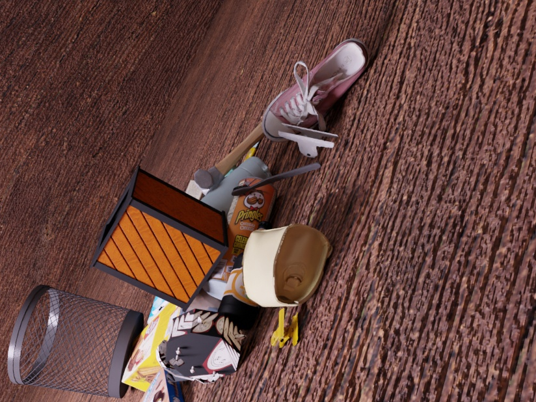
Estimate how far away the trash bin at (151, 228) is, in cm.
100.1
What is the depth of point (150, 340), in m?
1.135
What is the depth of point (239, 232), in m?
1.005
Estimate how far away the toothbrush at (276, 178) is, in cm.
101.8
